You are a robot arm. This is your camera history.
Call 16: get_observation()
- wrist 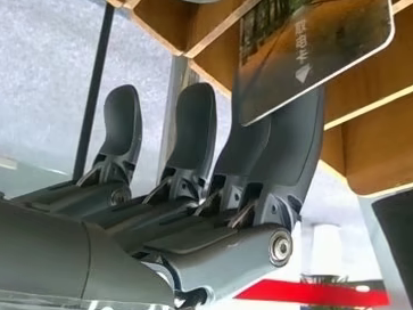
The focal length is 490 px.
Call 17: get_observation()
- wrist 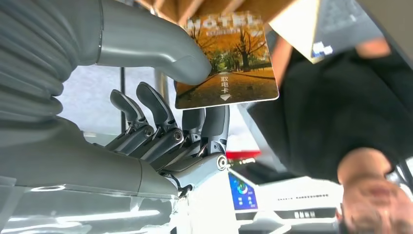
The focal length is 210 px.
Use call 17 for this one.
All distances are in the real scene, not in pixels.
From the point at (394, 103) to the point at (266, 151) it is 25.1 inches.
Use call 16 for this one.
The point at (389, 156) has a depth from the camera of 6.9 inches.
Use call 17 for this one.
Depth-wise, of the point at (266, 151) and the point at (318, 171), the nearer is the point at (318, 171).
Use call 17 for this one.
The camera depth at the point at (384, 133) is 23.0 inches.
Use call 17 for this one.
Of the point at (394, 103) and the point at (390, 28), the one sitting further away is the point at (394, 103).
